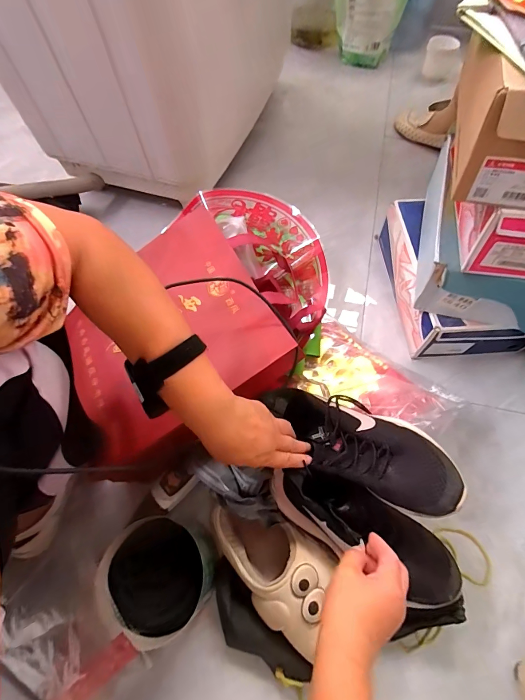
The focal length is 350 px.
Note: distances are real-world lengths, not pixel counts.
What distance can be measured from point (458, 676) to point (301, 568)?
0.266 meters

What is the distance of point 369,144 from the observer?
97.2 centimetres

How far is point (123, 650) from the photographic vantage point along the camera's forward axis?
1.325ft

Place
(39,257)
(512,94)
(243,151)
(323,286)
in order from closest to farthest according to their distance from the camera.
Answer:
(39,257) < (512,94) < (323,286) < (243,151)

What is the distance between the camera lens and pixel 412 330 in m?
0.656

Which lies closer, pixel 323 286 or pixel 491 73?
pixel 491 73

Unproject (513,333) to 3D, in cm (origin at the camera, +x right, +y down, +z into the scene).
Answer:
(43.4, -3.0, 58.5)

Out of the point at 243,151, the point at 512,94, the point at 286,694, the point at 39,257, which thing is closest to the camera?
the point at 39,257

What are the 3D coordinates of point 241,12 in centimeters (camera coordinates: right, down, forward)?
(-4.6, -75.6, 74.9)

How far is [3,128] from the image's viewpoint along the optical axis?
40.06 inches

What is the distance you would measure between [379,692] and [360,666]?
0.283 meters

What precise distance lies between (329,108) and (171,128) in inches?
19.47

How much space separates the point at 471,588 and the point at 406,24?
1654 millimetres

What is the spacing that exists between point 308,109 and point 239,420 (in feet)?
3.512

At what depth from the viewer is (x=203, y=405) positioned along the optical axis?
1.161ft

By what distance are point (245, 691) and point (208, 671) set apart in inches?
2.10

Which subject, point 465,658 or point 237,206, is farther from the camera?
point 237,206

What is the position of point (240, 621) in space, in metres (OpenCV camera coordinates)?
(-0.027, 0.355, 0.476)

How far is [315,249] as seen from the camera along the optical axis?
67.0 cm

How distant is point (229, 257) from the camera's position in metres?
0.561

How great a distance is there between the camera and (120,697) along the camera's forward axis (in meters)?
0.477

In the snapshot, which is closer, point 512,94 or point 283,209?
point 512,94

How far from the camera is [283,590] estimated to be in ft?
1.463
